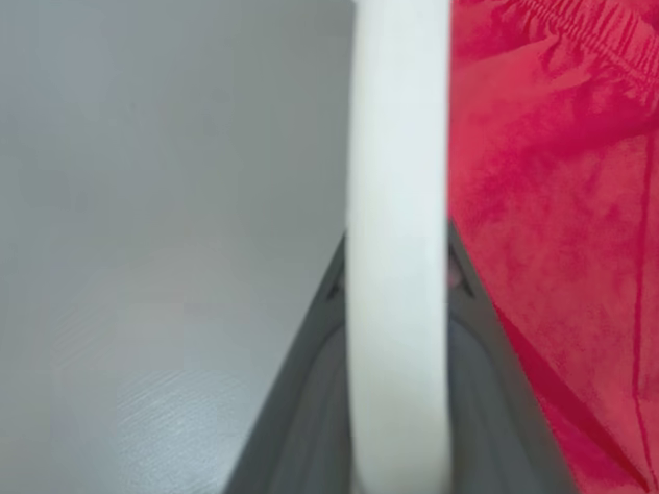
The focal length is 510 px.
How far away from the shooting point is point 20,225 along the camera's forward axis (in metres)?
0.21

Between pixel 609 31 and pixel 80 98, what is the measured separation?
193 mm

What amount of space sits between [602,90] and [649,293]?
57mm

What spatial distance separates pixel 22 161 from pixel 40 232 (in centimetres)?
2.9

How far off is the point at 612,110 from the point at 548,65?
2.2 cm

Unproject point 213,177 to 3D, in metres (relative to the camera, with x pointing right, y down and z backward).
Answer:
(-0.047, -0.029, -0.211)

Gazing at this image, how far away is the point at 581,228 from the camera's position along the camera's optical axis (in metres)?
0.12

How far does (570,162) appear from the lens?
0.13 m

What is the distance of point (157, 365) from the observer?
0.21 m

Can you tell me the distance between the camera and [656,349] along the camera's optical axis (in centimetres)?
10.9

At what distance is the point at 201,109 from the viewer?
0.687 feet

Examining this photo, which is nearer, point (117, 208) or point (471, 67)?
point (471, 67)

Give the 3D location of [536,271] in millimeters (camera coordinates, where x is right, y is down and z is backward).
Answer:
(53, 6, -126)

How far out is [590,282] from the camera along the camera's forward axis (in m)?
0.12

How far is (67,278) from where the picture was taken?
209 mm

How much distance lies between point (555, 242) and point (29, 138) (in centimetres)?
19.7

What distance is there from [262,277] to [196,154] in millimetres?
57

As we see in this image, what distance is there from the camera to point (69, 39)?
8.07 inches

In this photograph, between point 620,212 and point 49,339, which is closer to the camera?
point 620,212

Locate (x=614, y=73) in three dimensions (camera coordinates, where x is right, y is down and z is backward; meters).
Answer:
(0.079, -0.048, -0.129)

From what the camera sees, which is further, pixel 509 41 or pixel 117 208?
pixel 117 208
